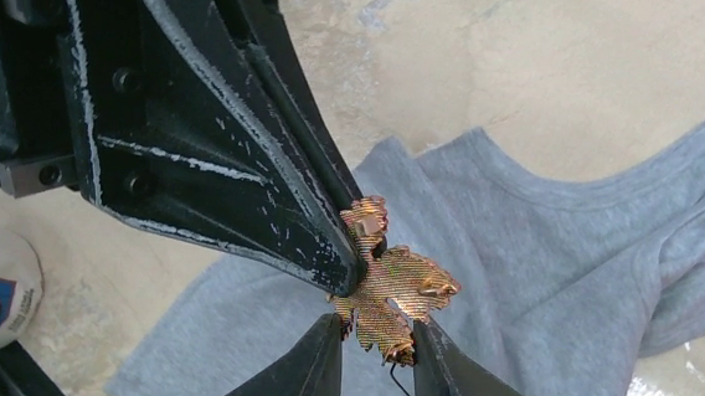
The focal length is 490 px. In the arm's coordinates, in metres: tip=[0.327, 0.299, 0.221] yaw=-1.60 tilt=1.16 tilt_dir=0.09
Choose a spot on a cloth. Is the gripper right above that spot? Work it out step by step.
Cloth: at (585, 277)
Going straight down, the gripper lands at: (378, 324)
Error right in the picture ≈ 0.086 m
Error up in the picture ≈ 0.054 m
Picture right, in the arm's axes = (cos(yaw), sin(yaw)) = (cos(-1.60), sin(-1.60)) = (-0.029, -1.000)
Picture up, in the arm's axes = (-sin(yaw), cos(yaw)) = (1.000, -0.029)
Move = error right · picture right + error up · picture up = 0.086 · (-0.029, -1.000) + 0.054 · (1.000, -0.029) = (0.052, -0.088) m
Target = tip + move = (0.327, 0.299) + (0.052, -0.088) = (0.379, 0.211) m
Length of the move = √(0.052² + (-0.088)²) = 0.102 m
Lined up (within 0.02 m)? 0.102 ≥ 0.02, so no
